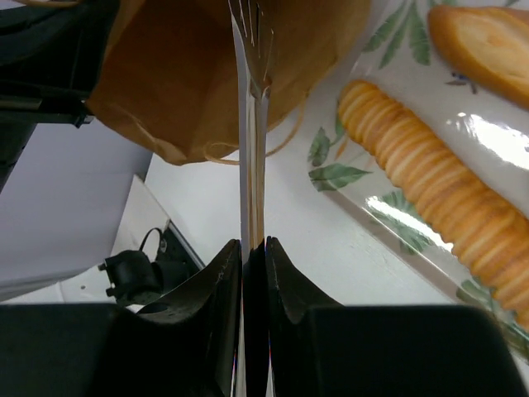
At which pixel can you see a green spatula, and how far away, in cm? I can't see the green spatula here.
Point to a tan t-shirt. No tan t-shirt in view, so I can't say.
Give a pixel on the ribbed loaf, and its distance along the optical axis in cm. (438, 198), 28.8cm
